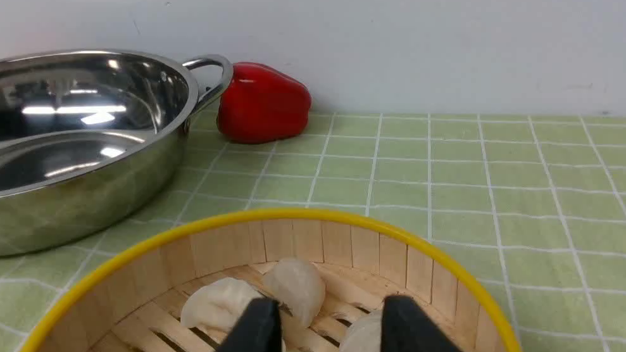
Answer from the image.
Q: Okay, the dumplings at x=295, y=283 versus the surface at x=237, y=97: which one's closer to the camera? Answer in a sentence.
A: In this photo, of the dumplings at x=295, y=283 and the surface at x=237, y=97, the one closer to the camera is the dumplings at x=295, y=283.
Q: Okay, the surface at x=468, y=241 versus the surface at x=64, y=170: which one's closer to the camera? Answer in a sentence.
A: In this photo, of the surface at x=468, y=241 and the surface at x=64, y=170, the one closer to the camera is the surface at x=468, y=241.
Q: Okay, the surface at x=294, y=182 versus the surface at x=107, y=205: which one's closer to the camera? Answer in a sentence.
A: In this photo, of the surface at x=294, y=182 and the surface at x=107, y=205, the one closer to the camera is the surface at x=107, y=205.
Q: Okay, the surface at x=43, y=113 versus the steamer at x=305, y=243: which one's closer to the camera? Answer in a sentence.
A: In this photo, of the surface at x=43, y=113 and the steamer at x=305, y=243, the one closer to the camera is the steamer at x=305, y=243.
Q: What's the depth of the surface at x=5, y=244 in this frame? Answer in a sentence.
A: From the lens, the surface at x=5, y=244 is about 37 cm away.
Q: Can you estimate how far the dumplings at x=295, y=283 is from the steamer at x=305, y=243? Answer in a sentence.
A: Between the steamer at x=305, y=243 and the dumplings at x=295, y=283, the distance is 4 cm.
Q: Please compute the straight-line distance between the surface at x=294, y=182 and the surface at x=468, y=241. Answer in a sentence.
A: As the crow flies, the surface at x=294, y=182 to the surface at x=468, y=241 is 16 cm.
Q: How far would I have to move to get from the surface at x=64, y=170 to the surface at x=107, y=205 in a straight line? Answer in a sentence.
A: The distance of the surface at x=64, y=170 from the surface at x=107, y=205 is about 14 cm.
